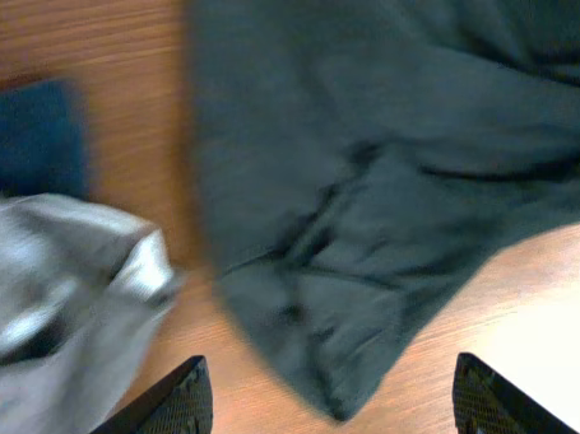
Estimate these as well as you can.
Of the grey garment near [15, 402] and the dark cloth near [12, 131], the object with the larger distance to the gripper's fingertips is the dark cloth.
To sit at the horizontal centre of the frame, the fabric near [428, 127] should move left.
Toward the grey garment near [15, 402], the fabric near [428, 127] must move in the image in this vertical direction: down.
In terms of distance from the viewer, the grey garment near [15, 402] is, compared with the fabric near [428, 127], closer.
